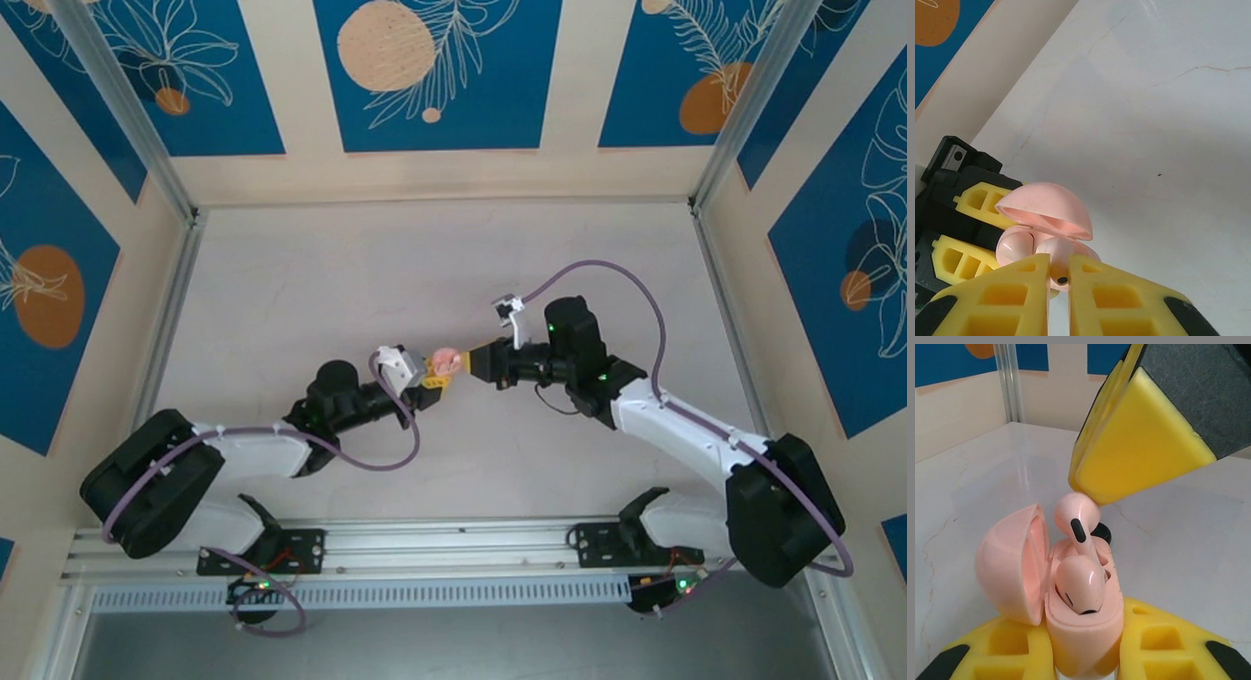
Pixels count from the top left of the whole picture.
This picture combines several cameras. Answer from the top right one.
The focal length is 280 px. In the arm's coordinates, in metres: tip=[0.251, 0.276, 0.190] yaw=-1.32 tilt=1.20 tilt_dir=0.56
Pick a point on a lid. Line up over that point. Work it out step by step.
Lid: pixel (1043, 209)
Where the gripper would land: (1206, 321)
Error right in the image ≈ -0.004 m
Error up in the image ≈ 0.022 m
Image right, in the arm's axes = (cos(yaw), sin(yaw)) = (cos(-1.32), sin(-1.32)) = (0.248, -0.969)
Image up, in the arm's axes = (-sin(yaw), cos(yaw)) = (0.969, 0.248)
Move = error right × image right + error up × image up = -0.004 × (0.248, -0.969) + 0.022 × (0.969, 0.248) = (0.020, 0.009) m
Goal = tip + move = (0.251, 0.276) + (0.020, 0.009) = (0.271, 0.285) m
Length of the move = √(0.020² + 0.009²) = 0.022 m
Lined up before moving (within 0.02 m)? 0.022 ≥ 0.02, so no
